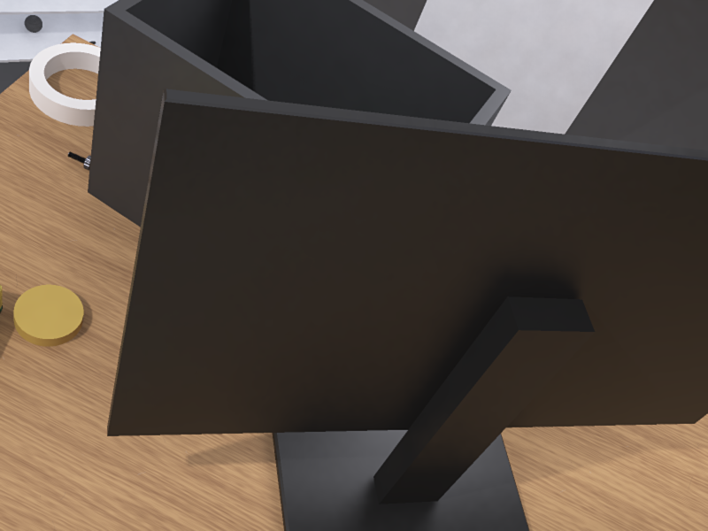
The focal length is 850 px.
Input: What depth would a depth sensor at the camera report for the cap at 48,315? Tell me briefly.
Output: The cap at 48,315 has a depth from the camera of 72.9 cm.
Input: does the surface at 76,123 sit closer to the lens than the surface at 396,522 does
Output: No
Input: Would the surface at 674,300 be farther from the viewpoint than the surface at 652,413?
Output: No
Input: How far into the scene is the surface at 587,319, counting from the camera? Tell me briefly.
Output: From the viewpoint of this photo, the surface at 587,319 is 53.8 cm away.
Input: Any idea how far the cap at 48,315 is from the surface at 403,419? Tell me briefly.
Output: Straight-line distance, the cap at 48,315 to the surface at 403,419: 32.0 cm.
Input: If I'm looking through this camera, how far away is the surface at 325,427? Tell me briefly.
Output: The surface at 325,427 lies at roughly 63.9 cm from the camera.
